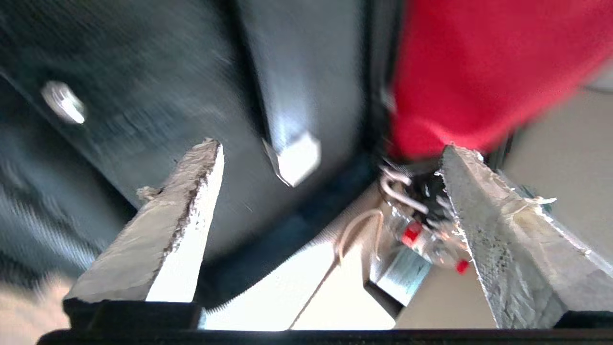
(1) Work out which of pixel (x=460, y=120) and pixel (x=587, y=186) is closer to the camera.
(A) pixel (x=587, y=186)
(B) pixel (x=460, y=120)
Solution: B
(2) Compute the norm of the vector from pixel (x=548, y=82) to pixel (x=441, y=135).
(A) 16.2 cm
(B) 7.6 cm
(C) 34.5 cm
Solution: B
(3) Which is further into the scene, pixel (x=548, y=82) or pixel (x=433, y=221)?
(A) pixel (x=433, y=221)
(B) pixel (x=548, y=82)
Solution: A
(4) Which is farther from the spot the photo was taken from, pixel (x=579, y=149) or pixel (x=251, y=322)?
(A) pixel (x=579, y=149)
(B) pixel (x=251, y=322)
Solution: A
